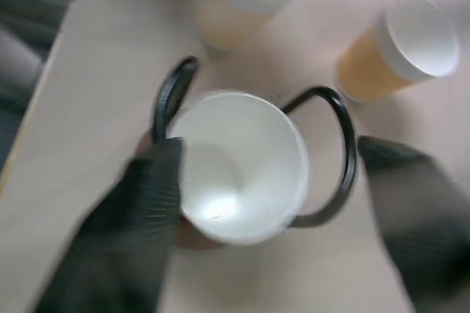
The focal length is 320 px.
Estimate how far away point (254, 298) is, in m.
0.230
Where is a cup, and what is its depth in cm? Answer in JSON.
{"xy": [386, 68], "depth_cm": 26.5}
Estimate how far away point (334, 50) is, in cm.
32.8
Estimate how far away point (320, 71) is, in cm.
31.4
